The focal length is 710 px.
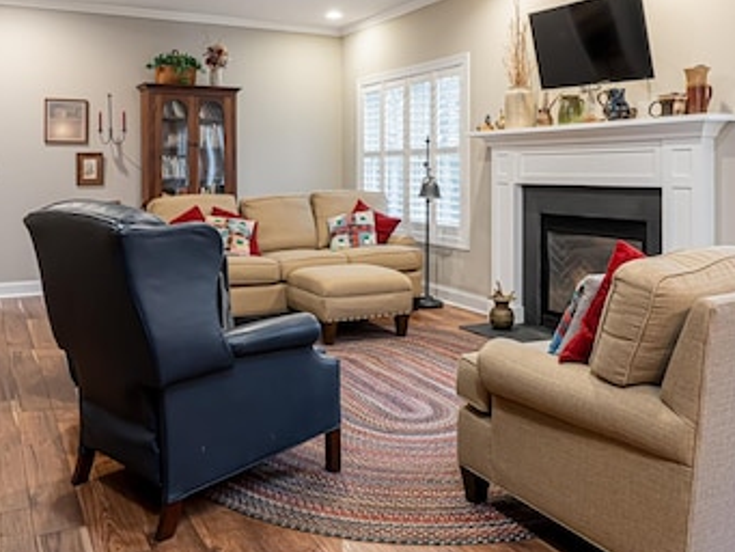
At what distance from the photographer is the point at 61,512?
2.51 m

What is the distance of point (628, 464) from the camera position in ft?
6.15

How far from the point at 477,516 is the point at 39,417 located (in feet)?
7.20

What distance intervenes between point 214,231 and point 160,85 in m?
4.87

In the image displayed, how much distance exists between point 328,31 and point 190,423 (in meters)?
6.21

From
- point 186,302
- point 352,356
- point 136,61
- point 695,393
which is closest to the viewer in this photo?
point 695,393

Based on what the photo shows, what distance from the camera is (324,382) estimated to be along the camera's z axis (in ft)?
8.81

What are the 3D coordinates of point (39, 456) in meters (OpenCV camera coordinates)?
(-1.35, 0.73, 3.00)

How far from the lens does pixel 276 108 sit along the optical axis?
7.48 m

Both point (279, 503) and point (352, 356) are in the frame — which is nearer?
point (279, 503)

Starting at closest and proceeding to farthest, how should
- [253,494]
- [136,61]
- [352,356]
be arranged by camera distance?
[253,494], [352,356], [136,61]

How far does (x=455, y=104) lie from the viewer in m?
5.96

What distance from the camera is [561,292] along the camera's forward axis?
5.09 meters

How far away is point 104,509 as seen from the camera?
252 cm

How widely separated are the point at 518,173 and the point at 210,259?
136 inches

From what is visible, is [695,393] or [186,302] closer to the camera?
[695,393]

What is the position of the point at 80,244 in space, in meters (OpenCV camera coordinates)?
(-0.89, -0.10, 2.19)

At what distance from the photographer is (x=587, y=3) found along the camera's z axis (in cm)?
444

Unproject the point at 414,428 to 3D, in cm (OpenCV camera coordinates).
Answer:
(21, 68, 328)

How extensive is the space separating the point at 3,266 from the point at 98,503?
4.62 metres

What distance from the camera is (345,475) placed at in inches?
109

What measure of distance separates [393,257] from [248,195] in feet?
8.32

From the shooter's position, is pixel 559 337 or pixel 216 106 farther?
pixel 216 106
